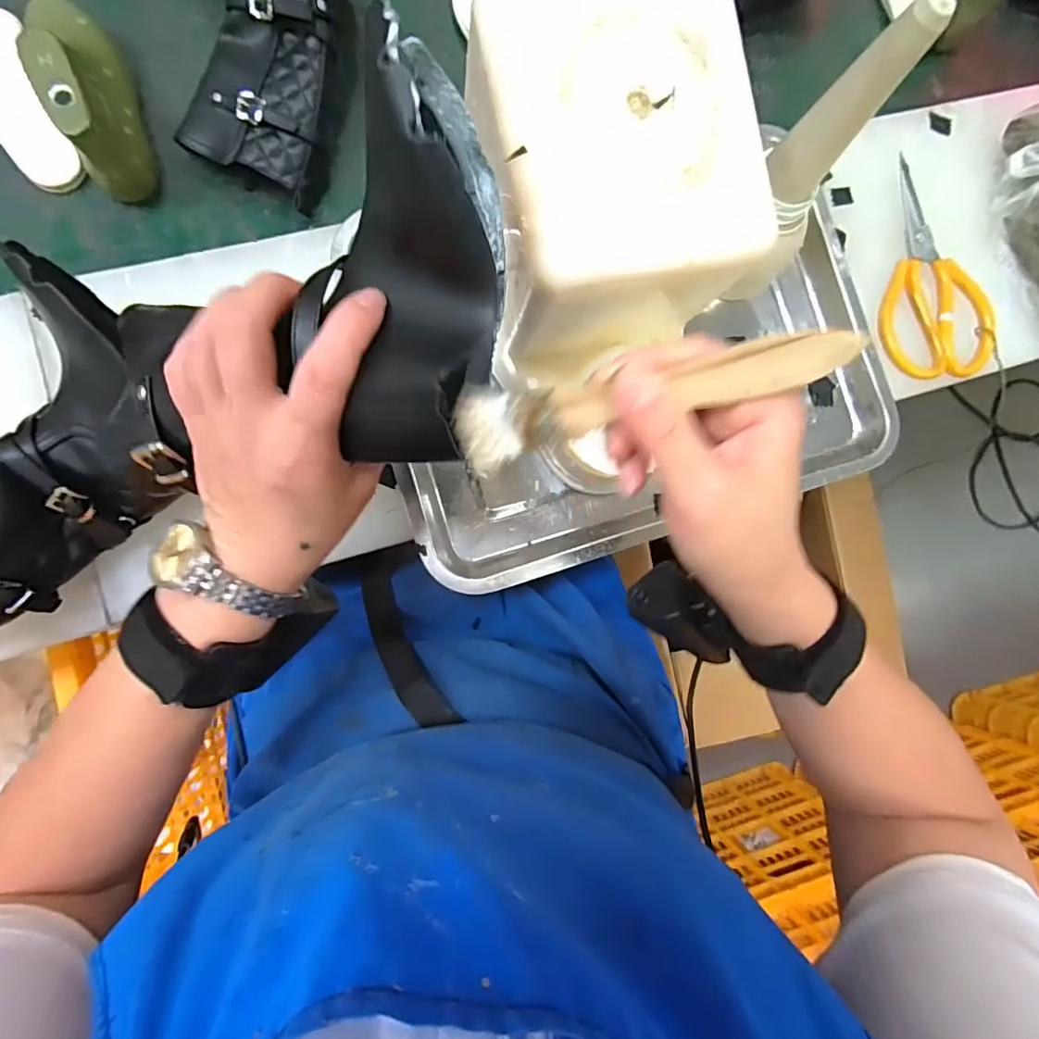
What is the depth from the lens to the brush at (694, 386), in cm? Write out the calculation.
Edges: (460, 447), (861, 335)
Physical size across the view ≈ 15.1 cm
Size in the image = √((861 - 460)² + (447 - 335)²) = 416 px
Focal length ≈ 530 px
Depth = focal length × physical size / size in the image = 530 × 15.1 / 416 = 19.2 cm
